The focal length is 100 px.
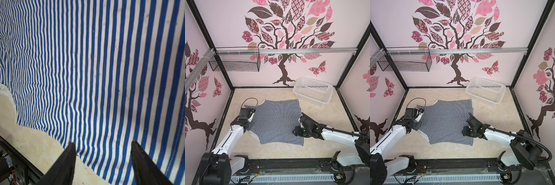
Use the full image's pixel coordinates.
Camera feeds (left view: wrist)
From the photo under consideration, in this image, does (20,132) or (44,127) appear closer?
(44,127)

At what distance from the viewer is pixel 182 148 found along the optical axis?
0.090m

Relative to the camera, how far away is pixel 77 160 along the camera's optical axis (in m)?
0.186

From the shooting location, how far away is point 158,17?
0.084m

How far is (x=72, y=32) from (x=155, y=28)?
10.5cm

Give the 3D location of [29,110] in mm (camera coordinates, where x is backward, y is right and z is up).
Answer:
(-260, -145, -38)

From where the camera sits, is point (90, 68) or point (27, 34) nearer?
point (90, 68)

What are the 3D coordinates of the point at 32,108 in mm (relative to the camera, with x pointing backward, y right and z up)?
(-250, -133, -34)

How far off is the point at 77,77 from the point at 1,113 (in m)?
0.377

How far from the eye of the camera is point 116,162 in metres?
0.137

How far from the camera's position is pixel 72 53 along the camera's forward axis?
0.150 meters

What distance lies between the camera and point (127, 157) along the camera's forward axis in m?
0.126

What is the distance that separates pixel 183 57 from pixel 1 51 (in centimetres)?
38.6

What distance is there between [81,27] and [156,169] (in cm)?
15.3

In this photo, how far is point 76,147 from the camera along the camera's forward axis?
0.179 m

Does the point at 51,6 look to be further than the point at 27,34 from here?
No

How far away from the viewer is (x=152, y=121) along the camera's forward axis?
0.101 meters
